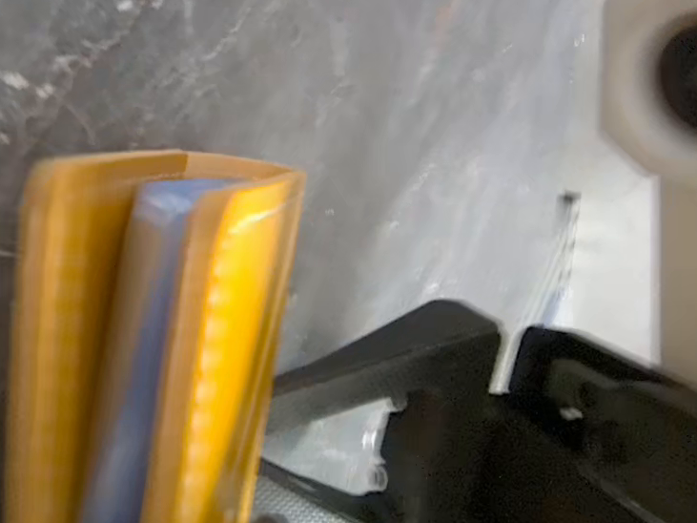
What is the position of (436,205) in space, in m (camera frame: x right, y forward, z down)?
(0.030, 0.267, -0.021)

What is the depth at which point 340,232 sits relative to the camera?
7.50 inches

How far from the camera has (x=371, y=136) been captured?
194mm

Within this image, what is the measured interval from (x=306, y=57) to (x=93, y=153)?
6.8 centimetres

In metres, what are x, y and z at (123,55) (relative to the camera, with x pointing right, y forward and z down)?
(-0.035, 0.094, -0.031)

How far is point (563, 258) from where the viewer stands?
60.2 centimetres

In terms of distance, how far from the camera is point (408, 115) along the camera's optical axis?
216 millimetres

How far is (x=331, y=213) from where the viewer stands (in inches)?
7.12

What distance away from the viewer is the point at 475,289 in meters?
0.36

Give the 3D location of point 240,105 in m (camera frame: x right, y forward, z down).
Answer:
(-0.022, 0.128, -0.030)

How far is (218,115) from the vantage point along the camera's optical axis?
0.12 metres

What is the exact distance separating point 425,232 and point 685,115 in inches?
5.27

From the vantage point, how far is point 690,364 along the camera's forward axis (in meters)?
0.16

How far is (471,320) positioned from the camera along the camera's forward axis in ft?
0.57

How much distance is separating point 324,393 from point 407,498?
1.60 inches

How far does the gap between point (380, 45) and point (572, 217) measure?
454 millimetres
